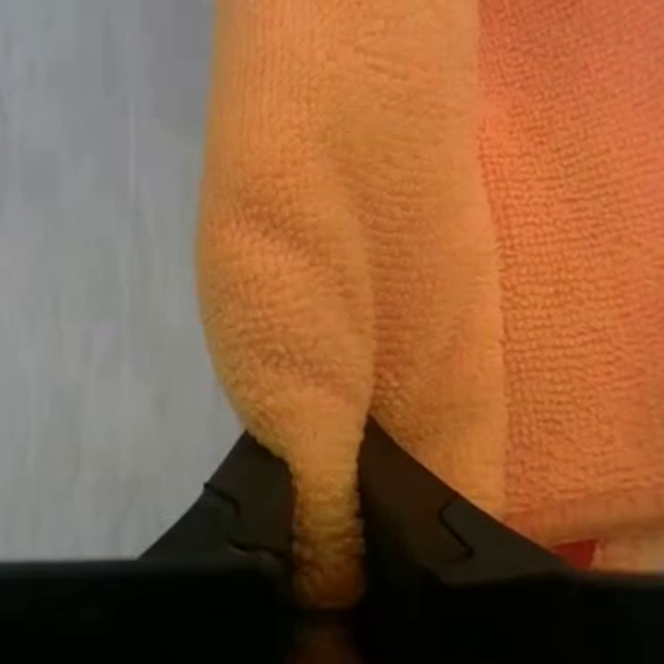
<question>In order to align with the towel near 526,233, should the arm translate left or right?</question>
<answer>Pretty sure it's right.</answer>
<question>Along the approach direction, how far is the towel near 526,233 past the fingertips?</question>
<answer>Estimated 0.016 m.</answer>
